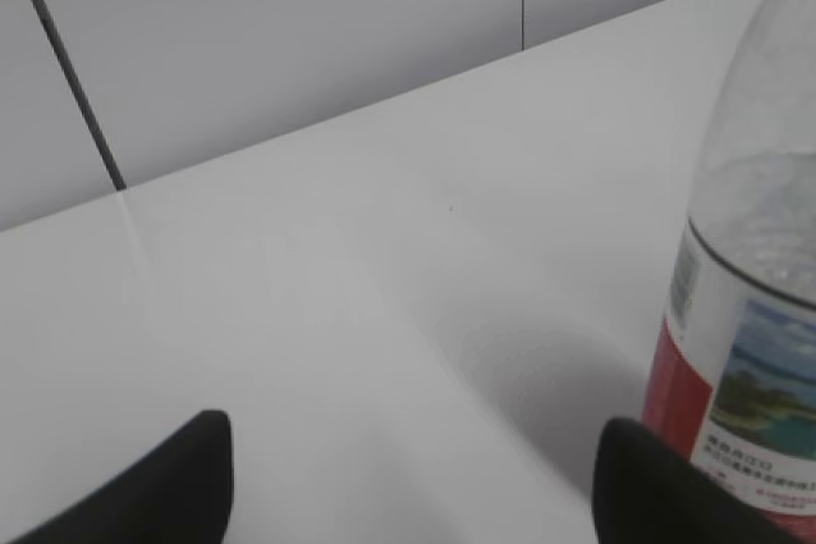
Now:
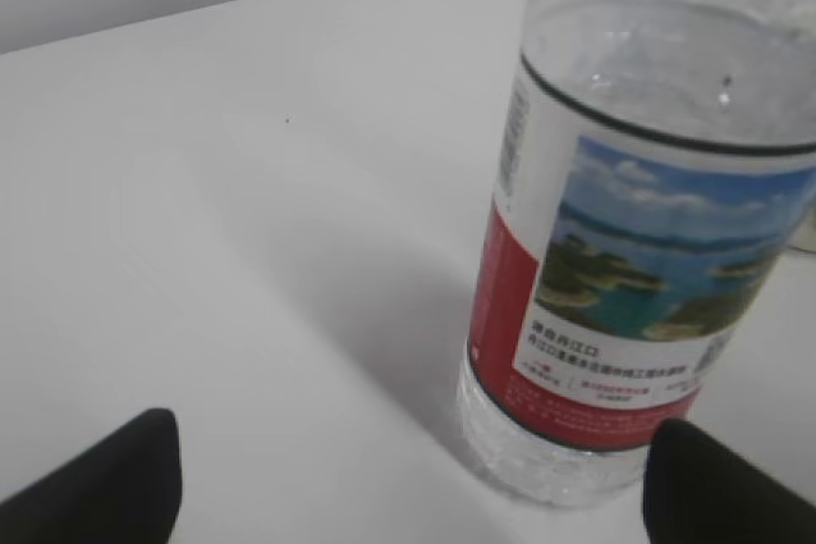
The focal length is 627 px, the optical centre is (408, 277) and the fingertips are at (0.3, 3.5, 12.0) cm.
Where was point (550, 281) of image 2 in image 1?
[724, 405]
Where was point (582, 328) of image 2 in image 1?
[756, 445]
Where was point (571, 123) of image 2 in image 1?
[739, 288]
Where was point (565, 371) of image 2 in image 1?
[740, 480]
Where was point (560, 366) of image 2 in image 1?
[735, 475]
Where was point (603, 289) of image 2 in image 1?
[774, 417]
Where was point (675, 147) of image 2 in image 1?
out of view
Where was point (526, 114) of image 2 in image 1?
[696, 270]
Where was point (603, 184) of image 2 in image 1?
[772, 337]
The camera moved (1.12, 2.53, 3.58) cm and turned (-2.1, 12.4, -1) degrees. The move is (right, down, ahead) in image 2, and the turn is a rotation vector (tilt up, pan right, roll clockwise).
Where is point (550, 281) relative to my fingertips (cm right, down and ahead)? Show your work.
Same point in image 1: (724, 405)
Lens distortion: small
With the camera's turn undone = (724, 405) rotated by (2.1, -12.4, 1) degrees = (565, 376)
Disparity in y = 376 - 281 = 95 px
Pixels from centre = 376 - 277 = 99 px
Depth = (focal length * move down - pixels from centre * move ahead) / disparity = (627 * 2.53 - 99 * 3.58) / 95 = (1586.31 - 354.42) / 95 = 1231.89 / 95 = 13.0 cm
Right of the camera = (x - centre x) * depth / focal length = (550 - 408) * 13.0 / 627 = 2.9 cm
Down from the camera = (y - centre y) * depth / focal length = (281 - 277) * 13.0 / 627 = 0.1 cm
From the fingertips = (right, down, depth) - fingertips = (2.9, 0.1, 13.0) - (0.3, 3.5, 12.0) = (2.6, -3.4, 1.0) cm
Between the fingers? no
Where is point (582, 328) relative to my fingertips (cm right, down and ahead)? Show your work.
Same point in image 1: (756, 445)
Lens distortion: small
With the camera's turn undone = (756, 445) rotated by (2.1, -12.4, 1) degrees = (591, 411)
Disparity in y = 411 - 328 = 83 px
Pixels from centre = 411 - 277 = 134 px
Depth = (focal length * move down - pixels from centre * move ahead) / disparity = (627 * 2.53 - 134 * 3.58) / 83 = (1586.31 - 479.72) / 83 = 1106.59 / 83 = 13.3 cm
Right of the camera = (x - centre x) * depth / focal length = (582 - 408) * 13.3 / 627 = 3.7 cm
Down from the camera = (y - centre y) * depth / focal length = (328 - 277) * 13.3 / 627 = 1.1 cm
From the fingertips = (right, down, depth) - fingertips = (3.7, 1.1, 13.3) - (0.3, 3.5, 12.0) = (3.4, -2.4, 1.3) cm
Between the fingers? no
